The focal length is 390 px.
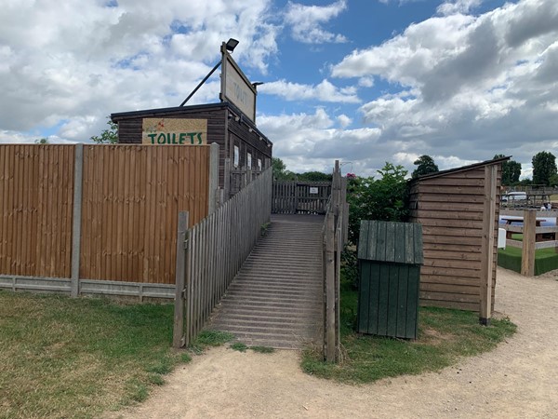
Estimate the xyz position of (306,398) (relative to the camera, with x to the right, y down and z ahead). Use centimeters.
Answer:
(28, 194, 405)

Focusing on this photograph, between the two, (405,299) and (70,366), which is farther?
(405,299)

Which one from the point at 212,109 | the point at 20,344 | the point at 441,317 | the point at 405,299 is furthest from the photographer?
the point at 212,109

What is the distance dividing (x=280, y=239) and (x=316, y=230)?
4.84 feet

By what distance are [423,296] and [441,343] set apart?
7.40 feet

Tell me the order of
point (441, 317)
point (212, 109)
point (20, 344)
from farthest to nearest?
point (212, 109) > point (441, 317) > point (20, 344)

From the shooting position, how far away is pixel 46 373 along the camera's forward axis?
13.6 feet

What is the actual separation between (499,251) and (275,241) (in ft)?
30.2

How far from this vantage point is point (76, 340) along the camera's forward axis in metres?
5.20

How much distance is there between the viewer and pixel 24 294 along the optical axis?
7.38 m

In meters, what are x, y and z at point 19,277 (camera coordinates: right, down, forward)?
(-4.99, 1.29, 7.56)

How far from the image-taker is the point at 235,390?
418cm

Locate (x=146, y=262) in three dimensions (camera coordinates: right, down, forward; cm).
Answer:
(-245, 97, 729)

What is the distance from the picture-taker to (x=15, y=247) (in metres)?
7.62

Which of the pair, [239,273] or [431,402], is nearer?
[431,402]

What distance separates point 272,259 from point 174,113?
6.26 meters

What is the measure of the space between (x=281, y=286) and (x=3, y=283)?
17.6 ft

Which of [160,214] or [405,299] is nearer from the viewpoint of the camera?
[405,299]

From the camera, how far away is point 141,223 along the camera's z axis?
7.34 metres

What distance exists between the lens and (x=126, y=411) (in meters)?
3.58

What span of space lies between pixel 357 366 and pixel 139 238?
15.0 feet

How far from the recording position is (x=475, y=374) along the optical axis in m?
4.80

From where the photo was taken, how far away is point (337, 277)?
16.8ft
